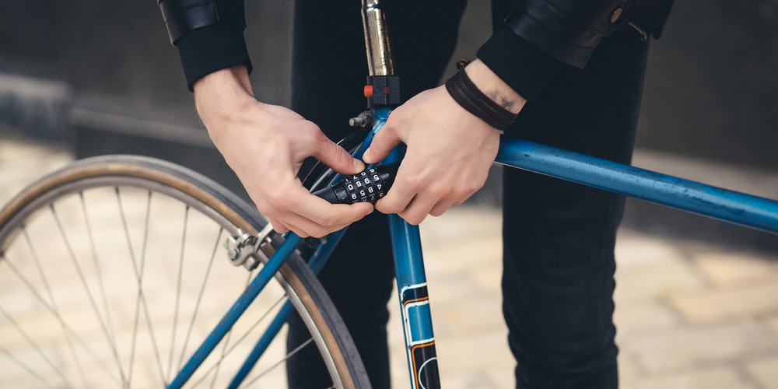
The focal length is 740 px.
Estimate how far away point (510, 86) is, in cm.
69.1
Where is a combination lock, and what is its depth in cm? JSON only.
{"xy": [361, 186], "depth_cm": 74.3}
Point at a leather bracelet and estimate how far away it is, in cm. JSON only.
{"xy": [478, 101], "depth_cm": 68.7}
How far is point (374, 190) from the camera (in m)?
0.744
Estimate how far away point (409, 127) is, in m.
0.711
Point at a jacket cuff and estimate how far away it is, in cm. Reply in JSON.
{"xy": [519, 63], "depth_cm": 68.8}
